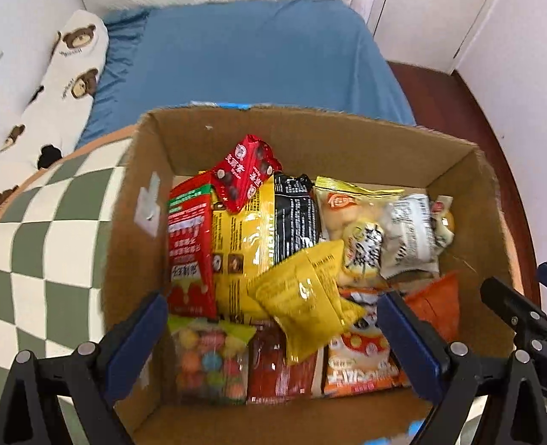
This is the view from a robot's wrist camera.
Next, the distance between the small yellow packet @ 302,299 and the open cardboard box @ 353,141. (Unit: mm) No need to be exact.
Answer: 141 millimetres
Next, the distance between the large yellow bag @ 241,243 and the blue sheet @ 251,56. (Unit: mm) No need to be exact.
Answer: 885 millimetres
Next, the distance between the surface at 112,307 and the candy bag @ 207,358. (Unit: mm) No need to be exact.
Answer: 91 millimetres
